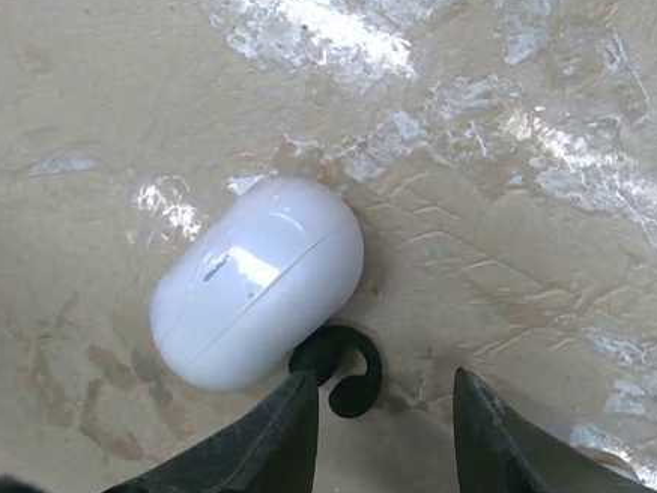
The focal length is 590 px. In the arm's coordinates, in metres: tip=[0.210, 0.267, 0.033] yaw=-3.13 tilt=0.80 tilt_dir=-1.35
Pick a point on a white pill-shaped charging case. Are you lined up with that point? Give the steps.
White pill-shaped charging case: at (278, 262)
Going straight down, the gripper lands at: (400, 367)
Offset right in the image: about -0.026 m
Offset up in the image: about 0.030 m
Image right, in the arm's axes = (cos(yaw), sin(yaw)) = (cos(-3.13), sin(-3.13)) = (-1.000, -0.012)
Image up, in the arm's axes = (-sin(yaw), cos(yaw)) = (0.012, -1.000)
Move = offset right * image right + offset up * image up = -0.026 * (-1.000, -0.012) + 0.030 * (0.012, -1.000) = (0.026, -0.030) m
New position = tip + move = (0.210, 0.267) + (0.026, -0.030) = (0.236, 0.237) m
Length of the move = sqrt(0.026^2 + (-0.030)^2) = 0.040 m
Lined up (within 0.02 m)? 0.040 >= 0.02, so no
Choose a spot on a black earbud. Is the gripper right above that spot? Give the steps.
Black earbud: at (325, 347)
Going straight down, the gripper lands at: (400, 367)
Offset right in the image: about -0.020 m
Offset up in the image: about 0.007 m
Image right, in the arm's axes = (cos(yaw), sin(yaw)) = (cos(-3.13), sin(-3.13)) = (-1.000, -0.012)
Image up, in the arm's axes = (-sin(yaw), cos(yaw)) = (0.012, -1.000)
Move = offset right * image right + offset up * image up = -0.020 * (-1.000, -0.012) + 0.007 * (0.012, -1.000) = (0.020, -0.007) m
New position = tip + move = (0.210, 0.267) + (0.020, -0.007) = (0.230, 0.260) m
Length of the move = sqrt(0.020^2 + (-0.007)^2) = 0.021 m
Lined up (within 0.02 m)? 0.021 >= 0.02, so no
